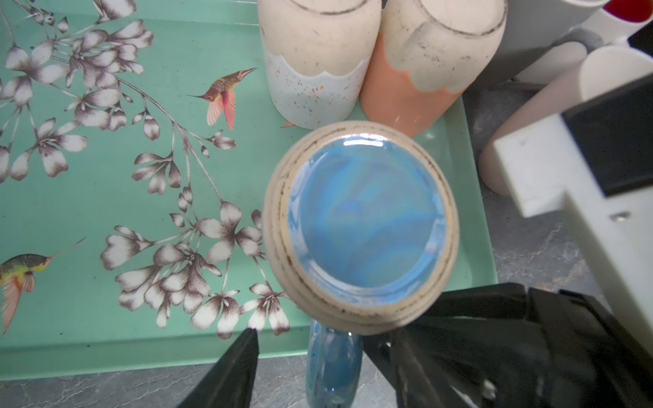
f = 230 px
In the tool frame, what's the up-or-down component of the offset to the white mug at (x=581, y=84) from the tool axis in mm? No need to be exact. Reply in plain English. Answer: According to the wrist camera, the white mug at (x=581, y=84) sits relative to the claw's center line at 88 mm up.
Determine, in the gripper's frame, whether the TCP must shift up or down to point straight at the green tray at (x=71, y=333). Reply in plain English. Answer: In gripper coordinates, pointing straight at the green tray at (x=71, y=333) requires the gripper to move down.
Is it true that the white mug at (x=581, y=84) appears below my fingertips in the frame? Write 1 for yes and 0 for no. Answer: 0.
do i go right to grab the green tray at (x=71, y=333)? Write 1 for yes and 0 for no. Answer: 0
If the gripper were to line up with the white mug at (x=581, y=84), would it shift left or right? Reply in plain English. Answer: In this image, the white mug at (x=581, y=84) sits on the gripper's right.
